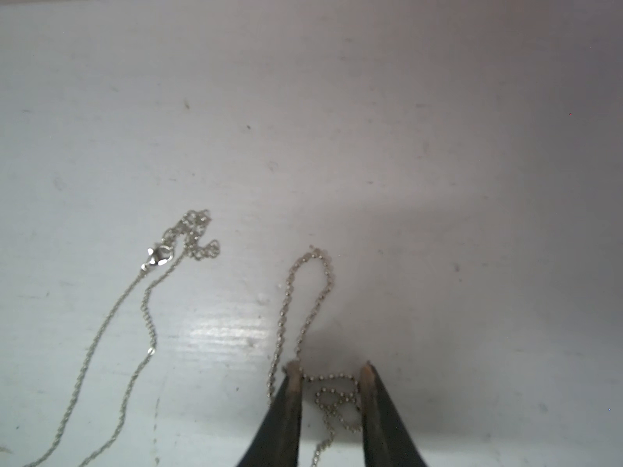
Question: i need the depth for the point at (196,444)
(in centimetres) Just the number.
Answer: 9.9

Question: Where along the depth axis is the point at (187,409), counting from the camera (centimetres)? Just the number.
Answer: 9.7

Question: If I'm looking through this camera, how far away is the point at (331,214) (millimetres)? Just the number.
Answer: 83

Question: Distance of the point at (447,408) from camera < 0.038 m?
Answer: No

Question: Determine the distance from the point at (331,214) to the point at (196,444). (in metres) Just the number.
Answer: 0.093

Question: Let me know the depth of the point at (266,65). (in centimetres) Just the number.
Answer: 7.9

